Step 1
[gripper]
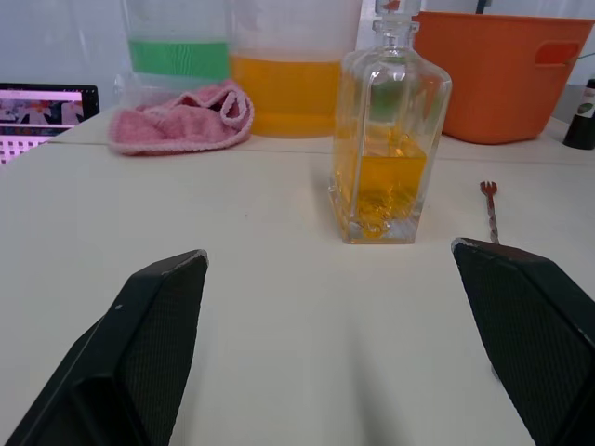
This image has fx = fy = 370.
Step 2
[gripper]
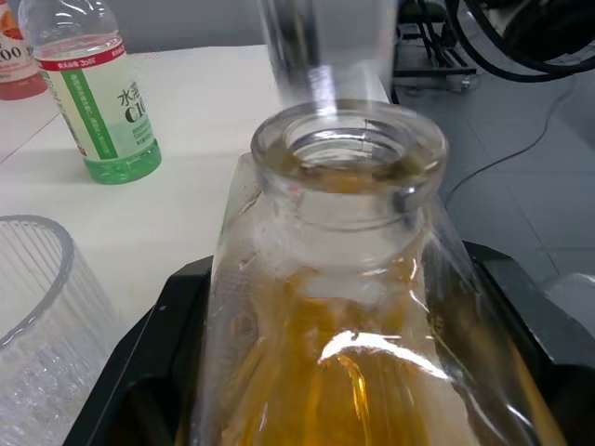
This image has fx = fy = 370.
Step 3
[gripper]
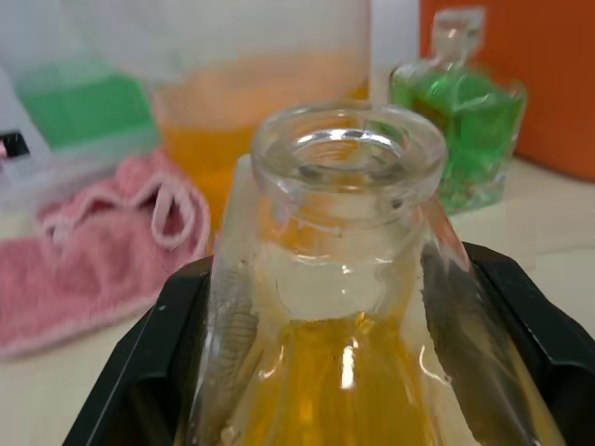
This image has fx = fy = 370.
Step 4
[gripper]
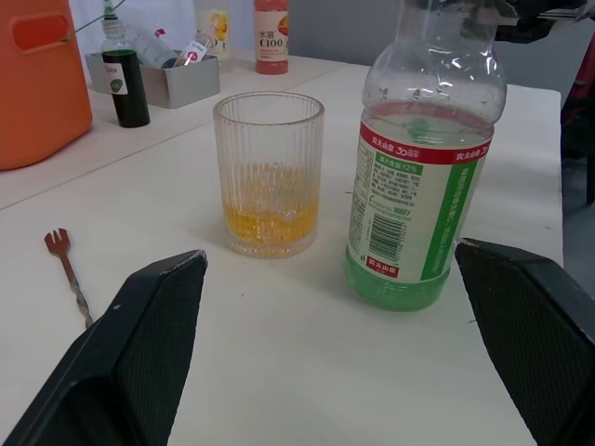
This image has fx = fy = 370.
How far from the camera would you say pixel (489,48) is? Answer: 16.2 cm
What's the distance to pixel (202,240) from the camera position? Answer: 26.4 cm
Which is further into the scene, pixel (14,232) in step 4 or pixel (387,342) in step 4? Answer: pixel (14,232) in step 4
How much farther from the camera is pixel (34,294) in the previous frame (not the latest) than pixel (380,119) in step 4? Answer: 5.8 cm
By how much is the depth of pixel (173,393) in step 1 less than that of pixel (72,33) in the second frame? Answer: 17.4 cm
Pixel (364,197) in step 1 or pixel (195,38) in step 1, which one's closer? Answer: pixel (364,197) in step 1
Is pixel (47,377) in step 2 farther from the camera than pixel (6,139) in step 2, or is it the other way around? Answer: pixel (6,139) in step 2
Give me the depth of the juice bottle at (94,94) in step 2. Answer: 26.8 cm
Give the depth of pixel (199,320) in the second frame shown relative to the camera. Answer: 6.8 cm
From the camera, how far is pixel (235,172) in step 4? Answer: 22.5 cm
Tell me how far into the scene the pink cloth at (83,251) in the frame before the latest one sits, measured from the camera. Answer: 24.1 cm
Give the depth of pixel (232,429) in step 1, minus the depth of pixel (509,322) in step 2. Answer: 7.2 cm
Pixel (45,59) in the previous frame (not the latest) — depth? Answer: 31.1 cm
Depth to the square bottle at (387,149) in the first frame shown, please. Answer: 23.5 cm
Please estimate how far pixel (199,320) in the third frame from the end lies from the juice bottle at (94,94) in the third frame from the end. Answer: 26.5 cm
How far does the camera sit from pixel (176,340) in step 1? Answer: 7.6 cm
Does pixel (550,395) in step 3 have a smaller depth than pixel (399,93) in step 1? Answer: yes
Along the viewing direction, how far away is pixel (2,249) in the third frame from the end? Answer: 12.7 cm
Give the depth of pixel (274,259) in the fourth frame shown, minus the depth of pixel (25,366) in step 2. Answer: 15.4 cm
